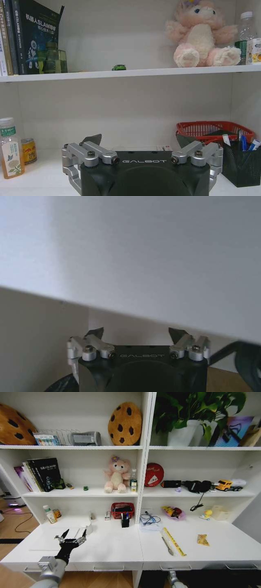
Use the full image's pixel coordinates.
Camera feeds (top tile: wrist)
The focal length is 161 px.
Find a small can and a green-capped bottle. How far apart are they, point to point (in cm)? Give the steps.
Small can: pixel (28, 150), depth ≈ 62.7 cm
Green-capped bottle: pixel (10, 149), depth ≈ 53.7 cm
Offset across the image ≈ 3.4 cm
Depth offset = 62.7 - 53.7 = 9.0 cm
Total distance = √(offset across the image² + depth offset²) = √(3.4² + 9.0²) = 9.6 cm
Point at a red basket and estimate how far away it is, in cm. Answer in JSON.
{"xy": [214, 128], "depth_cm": 71.5}
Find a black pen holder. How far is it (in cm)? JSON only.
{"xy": [240, 165], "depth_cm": 45.3}
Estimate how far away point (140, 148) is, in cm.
73.9
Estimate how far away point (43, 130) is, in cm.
76.1
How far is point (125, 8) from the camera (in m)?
0.664
